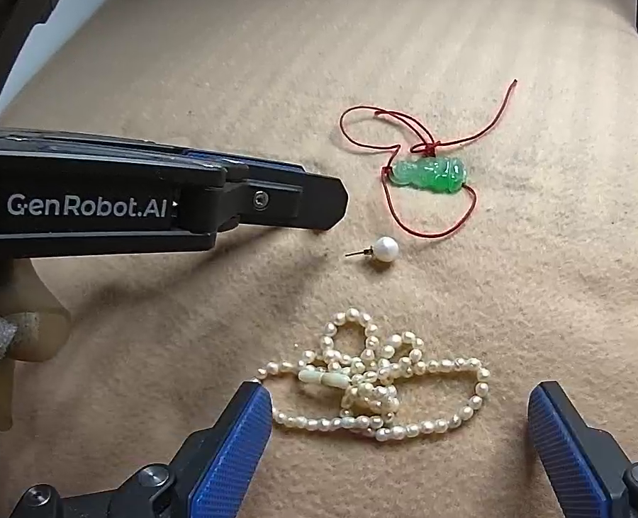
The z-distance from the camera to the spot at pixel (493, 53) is 8.0 inches.
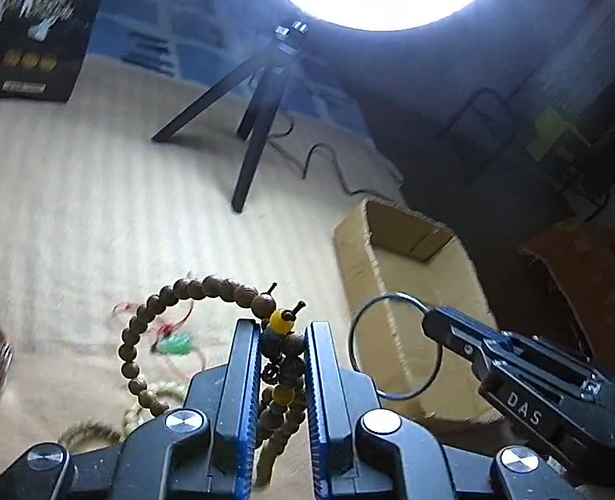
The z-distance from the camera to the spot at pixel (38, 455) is 2.5 inches.
